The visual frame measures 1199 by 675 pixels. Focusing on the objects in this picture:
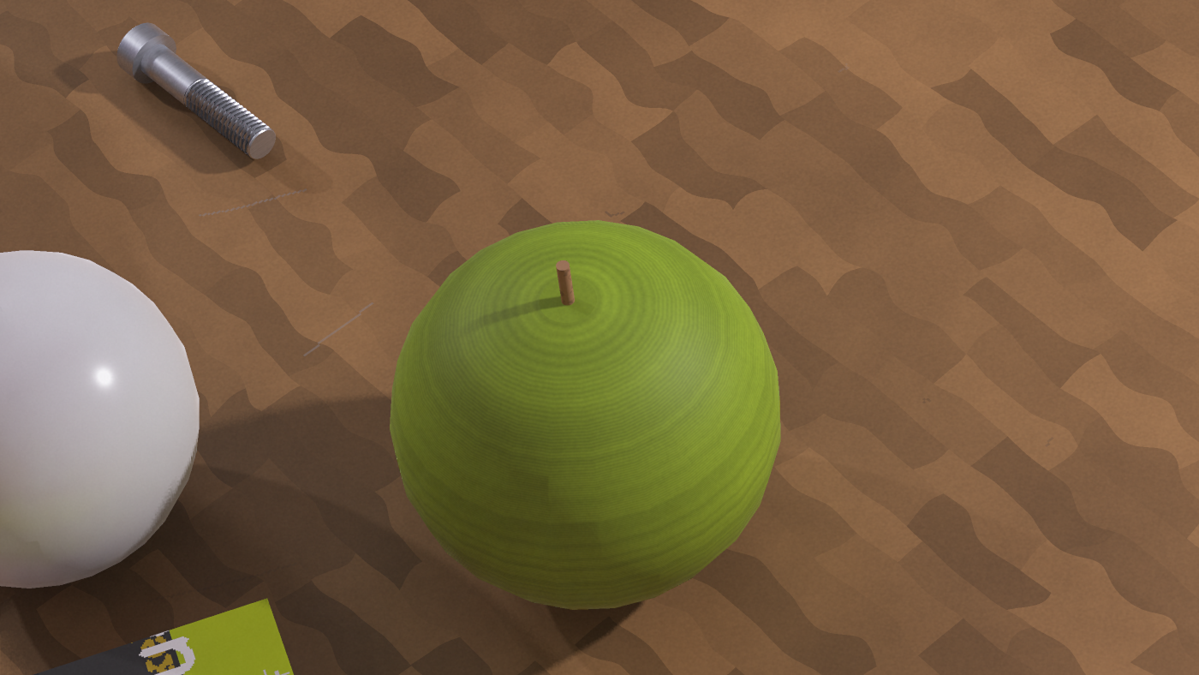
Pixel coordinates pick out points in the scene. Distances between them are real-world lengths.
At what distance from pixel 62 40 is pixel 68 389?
6.44 inches

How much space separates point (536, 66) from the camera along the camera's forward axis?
83.8 centimetres

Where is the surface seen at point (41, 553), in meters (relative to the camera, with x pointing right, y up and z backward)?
(-0.107, -0.042, -0.724)

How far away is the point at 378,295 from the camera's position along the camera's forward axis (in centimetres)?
80.0

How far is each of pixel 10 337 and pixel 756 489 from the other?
14.5 centimetres

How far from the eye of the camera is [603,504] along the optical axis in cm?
69.6

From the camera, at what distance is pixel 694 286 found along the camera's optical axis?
711 mm

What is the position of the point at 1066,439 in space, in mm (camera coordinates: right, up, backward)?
(94, -21, -759)

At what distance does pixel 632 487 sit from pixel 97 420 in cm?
10.4

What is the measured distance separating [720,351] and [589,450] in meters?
0.03

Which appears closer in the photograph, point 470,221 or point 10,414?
point 10,414

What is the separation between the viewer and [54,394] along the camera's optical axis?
713 millimetres

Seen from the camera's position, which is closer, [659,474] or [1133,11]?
[659,474]

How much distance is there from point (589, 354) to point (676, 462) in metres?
0.03

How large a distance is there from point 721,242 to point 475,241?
0.05 meters

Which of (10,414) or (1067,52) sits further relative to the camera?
(1067,52)

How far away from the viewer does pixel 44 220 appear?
2.698 ft

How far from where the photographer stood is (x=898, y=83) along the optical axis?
2.705 feet

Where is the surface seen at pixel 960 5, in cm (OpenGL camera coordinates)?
(8.0, 7.4, -83.7)

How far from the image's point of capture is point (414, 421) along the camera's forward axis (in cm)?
71.1

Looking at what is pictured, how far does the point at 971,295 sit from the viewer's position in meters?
0.79
